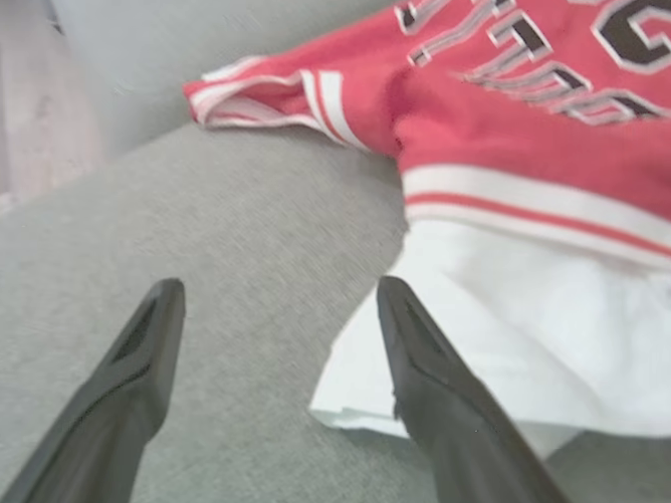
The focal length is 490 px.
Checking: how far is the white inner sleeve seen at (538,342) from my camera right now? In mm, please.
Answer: I'd say 148 mm.
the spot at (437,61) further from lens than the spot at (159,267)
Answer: Yes
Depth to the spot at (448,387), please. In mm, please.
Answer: I'd say 81 mm.
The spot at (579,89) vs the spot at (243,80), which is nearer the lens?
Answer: The spot at (579,89), it seems.
